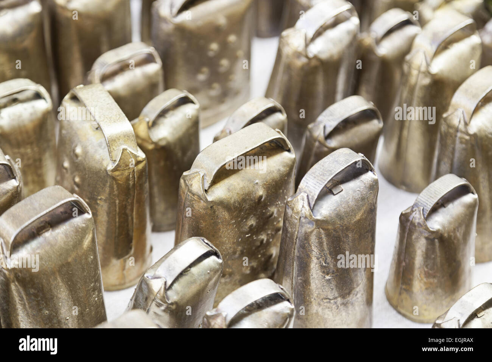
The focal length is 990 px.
How far apart, point to point, are the metal strap band on bell seen at column 235, row 149 and the tarnished metal bell seen at column 106, row 181 in centimetres? Answer: Around 8.6 cm, point to point.
Can you measure the point at column 207, row 174 to the point at column 224, row 0 in centimetres? Answer: I'd say 19.8 cm.
what depth is the metal strap band on bell seen at column 235, row 149 at
Measure in centimetres. Answer: That's 59.7 cm.
What depth would a depth sensor at the camera report for the point at column 467, row 264 in centimetres? Answer: 64.4 cm from the camera.
